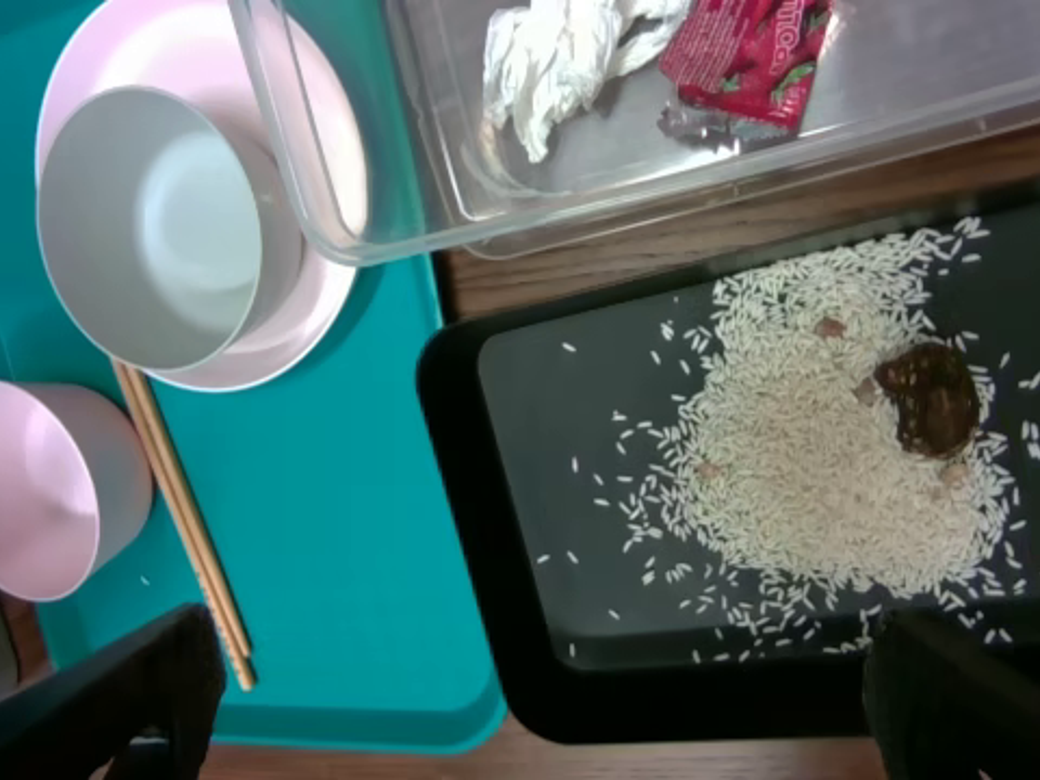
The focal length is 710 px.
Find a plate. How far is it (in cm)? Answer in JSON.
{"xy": [159, 44], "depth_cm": 32.5}
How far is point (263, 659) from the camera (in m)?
0.39
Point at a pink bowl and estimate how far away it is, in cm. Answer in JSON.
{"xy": [37, 458], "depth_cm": 40.7}
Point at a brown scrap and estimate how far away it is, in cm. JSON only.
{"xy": [924, 378], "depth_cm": 24.8}
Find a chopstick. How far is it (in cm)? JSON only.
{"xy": [148, 421], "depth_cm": 37.9}
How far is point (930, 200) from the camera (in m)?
0.24
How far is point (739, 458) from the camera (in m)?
0.29
